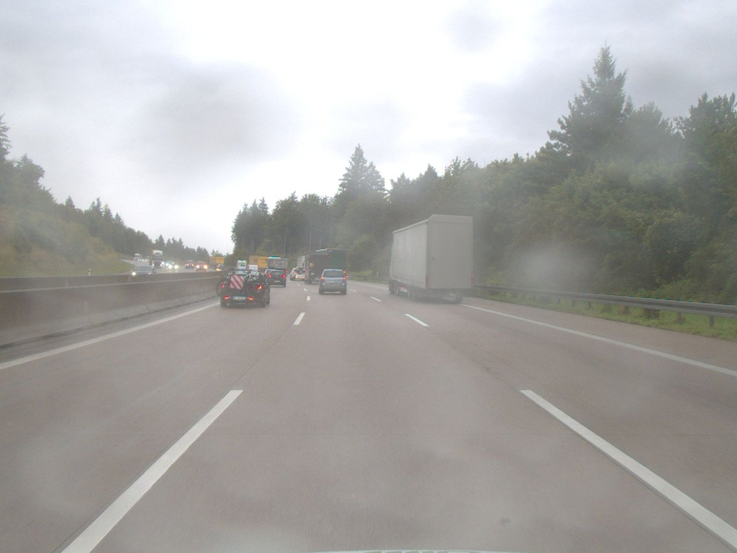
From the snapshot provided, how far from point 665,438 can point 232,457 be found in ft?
13.3

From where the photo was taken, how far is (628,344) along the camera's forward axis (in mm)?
16611

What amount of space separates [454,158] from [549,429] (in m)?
29.7

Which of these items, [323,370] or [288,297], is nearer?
[323,370]

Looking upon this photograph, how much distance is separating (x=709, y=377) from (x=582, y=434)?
16.7 feet

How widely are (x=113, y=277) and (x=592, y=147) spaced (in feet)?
136

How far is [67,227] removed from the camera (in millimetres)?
14735

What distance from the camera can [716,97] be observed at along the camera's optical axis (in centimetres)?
5408

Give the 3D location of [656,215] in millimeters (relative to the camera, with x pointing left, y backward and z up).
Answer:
(-13223, -34566, 2675)

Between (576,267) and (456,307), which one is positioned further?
(576,267)

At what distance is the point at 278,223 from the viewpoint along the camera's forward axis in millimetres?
28651

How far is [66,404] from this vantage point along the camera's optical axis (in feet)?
29.2

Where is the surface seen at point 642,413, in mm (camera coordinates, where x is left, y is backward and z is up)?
(-3058, -8412, -1458)

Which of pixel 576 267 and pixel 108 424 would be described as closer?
pixel 108 424

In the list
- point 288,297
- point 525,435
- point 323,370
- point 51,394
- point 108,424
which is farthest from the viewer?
point 288,297

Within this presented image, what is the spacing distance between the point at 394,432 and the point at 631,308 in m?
21.4

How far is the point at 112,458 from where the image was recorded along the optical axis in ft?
21.2

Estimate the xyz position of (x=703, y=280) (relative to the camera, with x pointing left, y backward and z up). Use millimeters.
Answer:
(-14052, -31561, -154)

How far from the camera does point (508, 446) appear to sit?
6816 millimetres

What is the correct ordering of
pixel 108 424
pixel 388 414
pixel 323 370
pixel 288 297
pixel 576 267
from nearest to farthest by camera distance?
pixel 108 424 → pixel 388 414 → pixel 323 370 → pixel 288 297 → pixel 576 267

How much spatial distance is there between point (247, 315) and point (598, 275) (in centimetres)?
2091

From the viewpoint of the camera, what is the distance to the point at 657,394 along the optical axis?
32.4ft

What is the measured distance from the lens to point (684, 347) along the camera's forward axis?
15.9m
